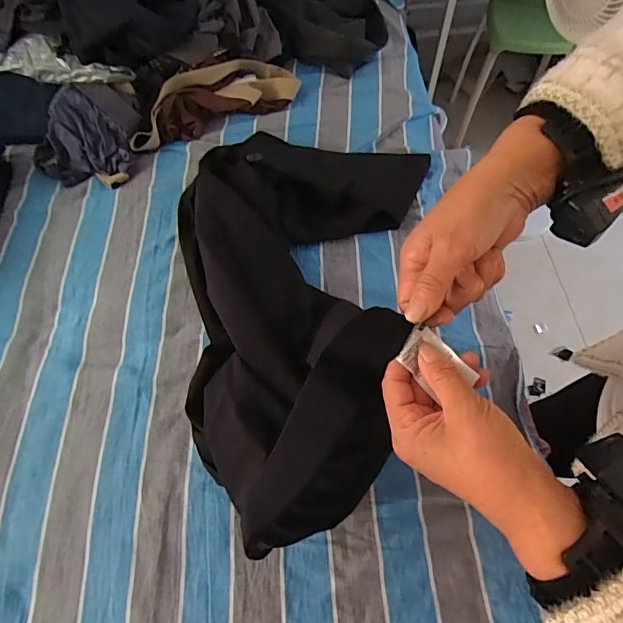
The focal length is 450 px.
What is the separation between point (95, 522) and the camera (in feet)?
1.664

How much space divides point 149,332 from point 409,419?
41.7 cm

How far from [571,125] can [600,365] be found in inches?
9.48

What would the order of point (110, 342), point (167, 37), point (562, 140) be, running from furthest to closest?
point (167, 37), point (110, 342), point (562, 140)

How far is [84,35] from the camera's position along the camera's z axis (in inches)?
26.19

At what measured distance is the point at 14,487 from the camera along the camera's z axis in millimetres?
526

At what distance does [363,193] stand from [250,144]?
19.2cm

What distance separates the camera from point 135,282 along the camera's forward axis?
25.12 inches

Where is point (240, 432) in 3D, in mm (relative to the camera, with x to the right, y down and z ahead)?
(-72, 123, 458)

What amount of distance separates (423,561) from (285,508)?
0.206 meters

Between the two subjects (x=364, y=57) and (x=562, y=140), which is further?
(x=364, y=57)

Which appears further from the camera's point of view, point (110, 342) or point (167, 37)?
point (167, 37)

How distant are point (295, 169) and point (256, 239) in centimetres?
13.0

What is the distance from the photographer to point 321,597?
0.478 metres

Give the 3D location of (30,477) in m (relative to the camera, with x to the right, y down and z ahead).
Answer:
(-0.331, 0.196, 0.532)

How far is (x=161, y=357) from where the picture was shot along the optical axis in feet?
1.931

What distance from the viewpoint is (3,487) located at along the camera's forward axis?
1.724 ft

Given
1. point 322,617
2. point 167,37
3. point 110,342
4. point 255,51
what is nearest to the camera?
point 322,617

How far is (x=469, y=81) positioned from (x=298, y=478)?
1795mm

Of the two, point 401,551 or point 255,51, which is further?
point 255,51

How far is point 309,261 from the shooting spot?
654mm

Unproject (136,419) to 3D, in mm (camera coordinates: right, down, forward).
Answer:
(-215, 134, 556)

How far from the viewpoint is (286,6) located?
795 millimetres
